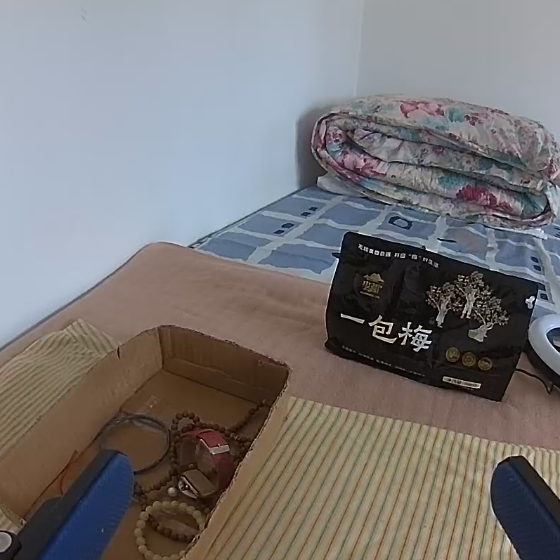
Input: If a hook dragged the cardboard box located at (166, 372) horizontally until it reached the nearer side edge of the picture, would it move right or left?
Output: Left
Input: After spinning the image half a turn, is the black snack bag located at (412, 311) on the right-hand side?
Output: No
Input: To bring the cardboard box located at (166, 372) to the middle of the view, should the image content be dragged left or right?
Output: Right
